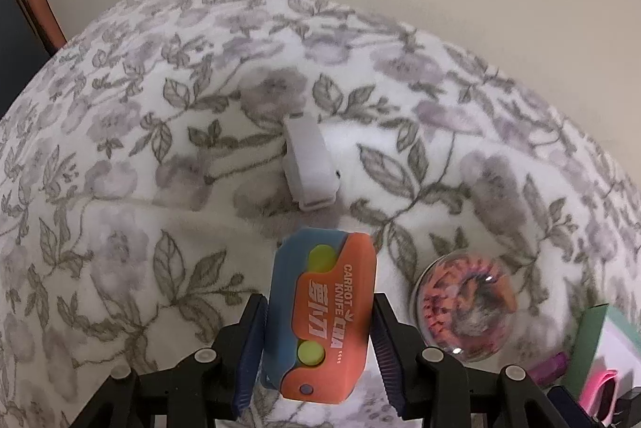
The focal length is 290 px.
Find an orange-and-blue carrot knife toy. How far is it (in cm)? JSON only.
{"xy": [323, 318], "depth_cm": 9.8}
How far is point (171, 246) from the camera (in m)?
0.18
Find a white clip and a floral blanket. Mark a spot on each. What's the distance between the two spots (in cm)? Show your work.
White clip: at (309, 161), depth ≈ 16.0 cm
Floral blanket: at (128, 196), depth ≈ 19.7 cm
Offset across the image ≈ 14.7 cm
Depth offset = 19.7 - 16.0 = 3.7 cm
Straight-line distance = √(offset across the image² + depth offset²) = √(14.7² + 3.7²) = 15.2 cm
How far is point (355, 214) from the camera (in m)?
0.19
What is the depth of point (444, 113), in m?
0.23
